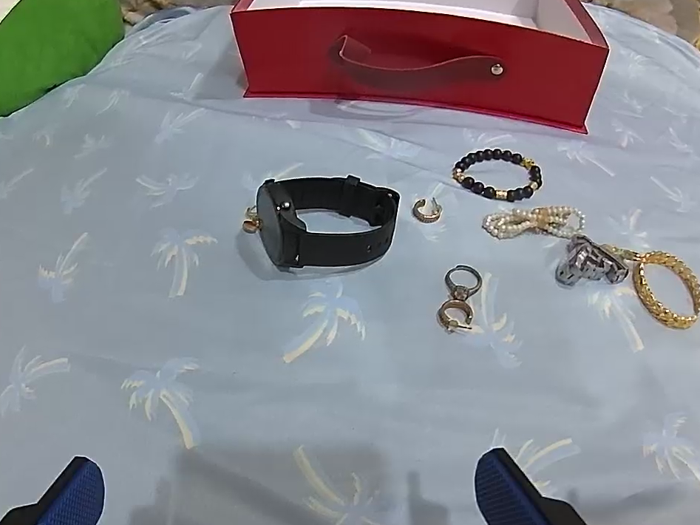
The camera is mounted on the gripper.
Pretend the robot grabs the red box at column 460, row 27 and brings it to the black watch. Does the gripper carry it left or right in the frame?
Left
Ignoring horizontal offset, is the red box at column 460, row 27 down or up from the black watch in the frame?
Up
